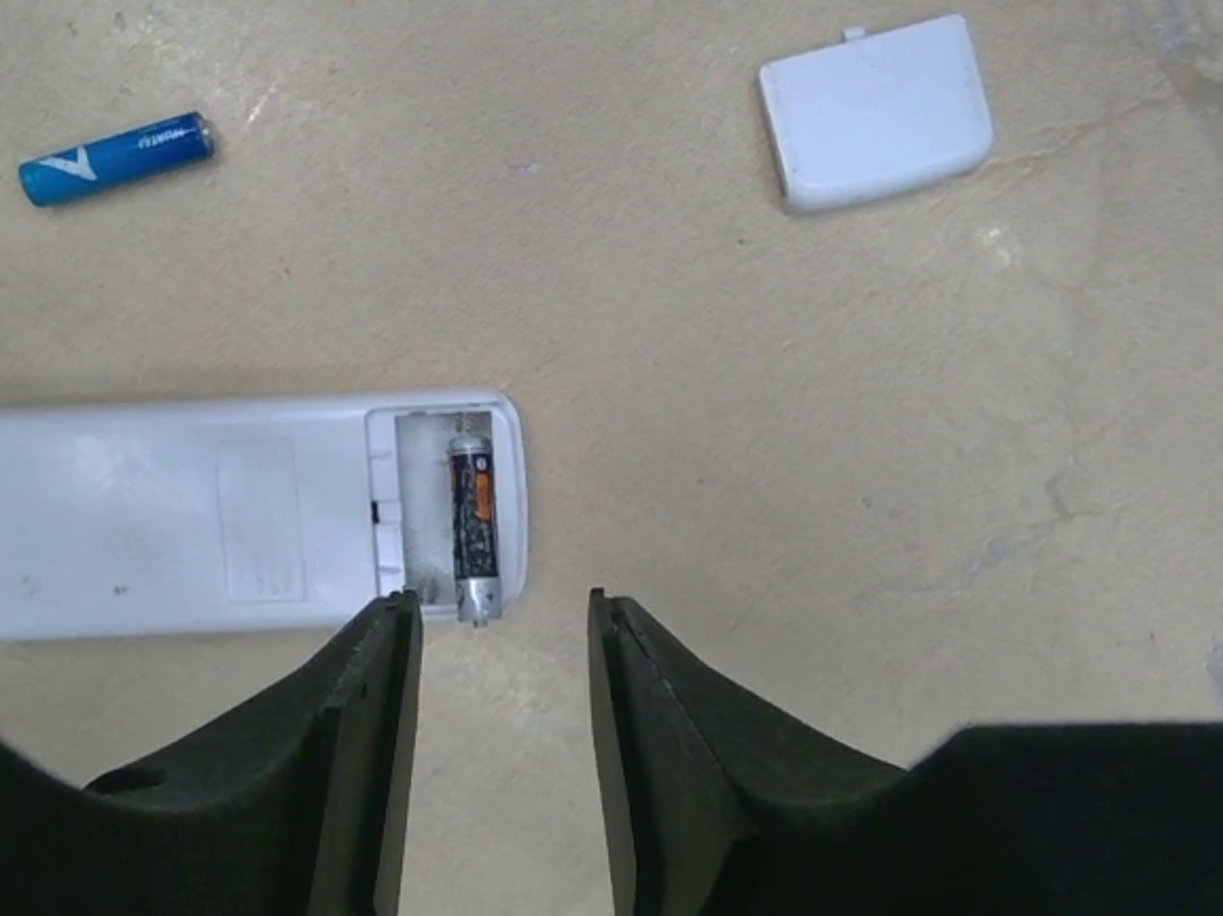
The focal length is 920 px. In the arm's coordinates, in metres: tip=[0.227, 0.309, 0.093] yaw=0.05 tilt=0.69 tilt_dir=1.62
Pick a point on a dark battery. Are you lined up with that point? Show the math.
Dark battery: at (471, 526)
Where the gripper would land if lowered straight down: (507, 513)
Offset right in the picture ≈ -0.008 m
Offset up in the picture ≈ -0.003 m
Picture right, in the arm's axes = (cos(yaw), sin(yaw)) = (cos(0.05), sin(0.05)) = (0.999, 0.050)
Picture up, in the arm's axes = (-sin(yaw), cos(yaw)) = (-0.050, 0.999)
Move = offset right · picture right + offset up · picture up = -0.008 · (0.999, 0.050) + (-0.003) · (-0.050, 0.999) = (-0.008, -0.003) m
Goal = tip + move = (0.227, 0.309) + (-0.008, -0.003) = (0.219, 0.306) m
Length of the move = √((-0.008)² + (-0.003)²) = 0.009 m
Lined up (within 0.02 m)? 0.009 < 0.02, so yes
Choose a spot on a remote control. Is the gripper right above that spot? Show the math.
Remote control: at (174, 518)
Where the gripper would land if lowered straight down: (507, 513)
Offset right in the picture ≈ -0.075 m
Offset up in the picture ≈ 0.000 m
Picture right, in the arm's axes = (cos(yaw), sin(yaw)) = (cos(0.05), sin(0.05)) = (0.999, 0.050)
Picture up, in the arm's axes = (-sin(yaw), cos(yaw)) = (-0.050, 0.999)
Move = offset right · picture right + offset up · picture up = -0.075 · (0.999, 0.050) + 0.000 · (-0.050, 0.999) = (-0.075, -0.004) m
Goal = tip + move = (0.227, 0.309) + (-0.075, -0.004) = (0.152, 0.305) m
Length of the move = √((-0.075)² + (-0.004)²) = 0.075 m
Lined up (within 0.02 m)? 0.075 ≥ 0.02, so no
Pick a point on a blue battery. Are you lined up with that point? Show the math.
Blue battery: at (115, 157)
Where the gripper would land if lowered straight down: (507, 513)
Offset right in the picture ≈ -0.087 m
Offset up in the picture ≈ 0.079 m
Picture right, in the arm's axes = (cos(yaw), sin(yaw)) = (cos(0.05), sin(0.05)) = (0.999, 0.050)
Picture up, in the arm's axes = (-sin(yaw), cos(yaw)) = (-0.050, 0.999)
Move = offset right · picture right + offset up · picture up = -0.087 · (0.999, 0.050) + 0.079 · (-0.050, 0.999) = (-0.091, 0.075) m
Goal = tip + move = (0.227, 0.309) + (-0.091, 0.075) = (0.136, 0.384) m
Length of the move = √((-0.091)² + 0.075²) = 0.118 m
Lined up (within 0.02 m)? 0.118 ≥ 0.02, so no
